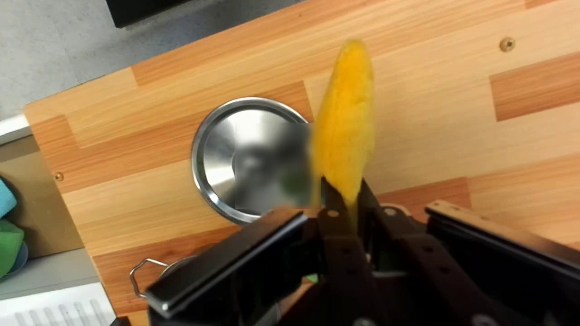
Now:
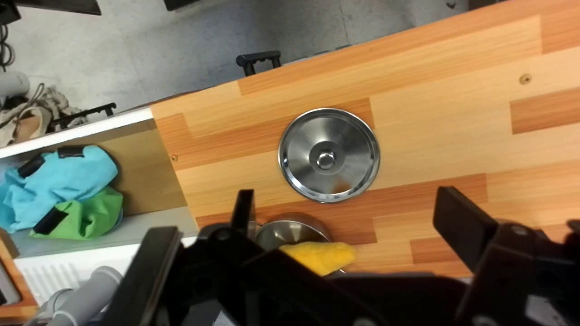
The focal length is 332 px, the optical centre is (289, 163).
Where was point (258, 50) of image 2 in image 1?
hidden
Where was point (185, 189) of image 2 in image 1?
[76, 219]
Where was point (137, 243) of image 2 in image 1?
[26, 295]
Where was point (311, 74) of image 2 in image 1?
[225, 52]
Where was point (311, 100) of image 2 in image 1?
[229, 89]
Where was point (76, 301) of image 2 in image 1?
out of view
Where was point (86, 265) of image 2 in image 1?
out of view
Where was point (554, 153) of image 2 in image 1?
[554, 145]
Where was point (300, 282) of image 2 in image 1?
on the gripper
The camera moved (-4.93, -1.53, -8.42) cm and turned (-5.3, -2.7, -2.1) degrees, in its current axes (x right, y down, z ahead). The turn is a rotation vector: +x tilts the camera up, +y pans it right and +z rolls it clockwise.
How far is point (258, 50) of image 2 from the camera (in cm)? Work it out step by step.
In image 1: hidden, so can't triangulate
Depth ≈ 86.1 cm
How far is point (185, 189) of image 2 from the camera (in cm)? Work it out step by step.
In image 1: (76, 219)
Lens distortion: small
With the camera's turn undone = (76, 219) rotated by (5.3, 2.7, 2.1) degrees = (98, 179)
Shift in x = 98 - 185 = -87 px
Pixels from centre = 98 - 289 = -191 px
Depth = (focal length × move right - pixels from centre × move ahead) / shift = (332 × (-4.93) - (-191) × (-8.42)) / (-87) = (-1636.76 - 1608.22) / (-87) = -3244.98 / (-87) = 37.3 cm
